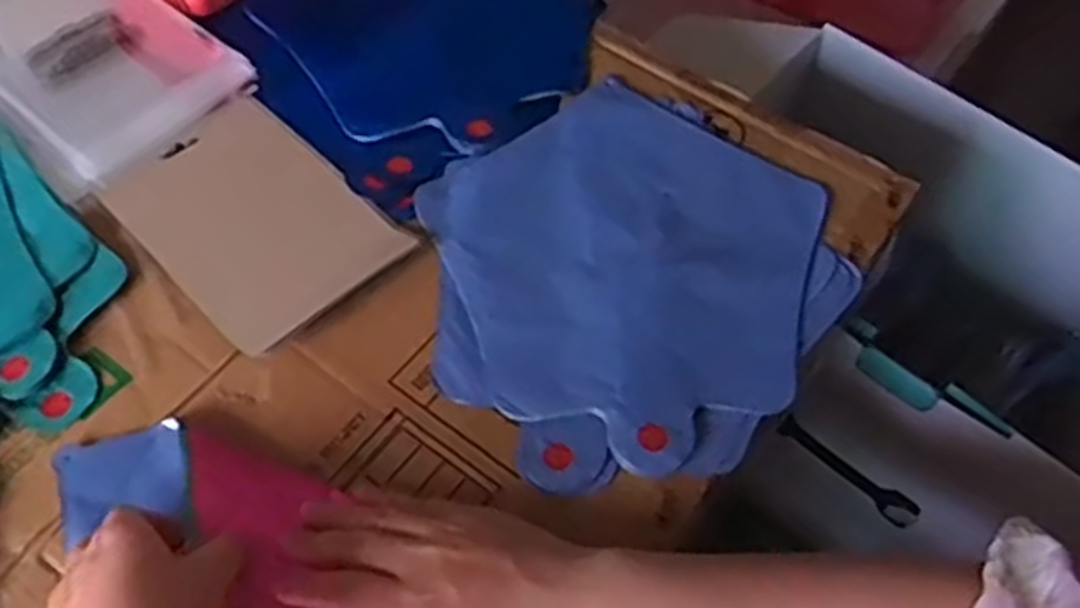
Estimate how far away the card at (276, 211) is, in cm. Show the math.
Edges: (183, 136), (334, 304)
Actual span ≈ 13.3 cm
Span in the image = √((334 - 183)² + (304 - 136)²) = 226 px
Focal length ≈ 980 px
Depth = focal length × actual span / span in the image = 980 × 13.3 / 226 = 57.7 cm
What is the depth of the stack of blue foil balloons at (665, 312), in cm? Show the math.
Edges: (440, 287), (861, 287)
Actual span ≈ 24.5 cm
Span in the image = 861 - 440 = 421 px
Depth = focal length × actual span / span in the image = 980 × 24.5 / 421 = 57.0 cm
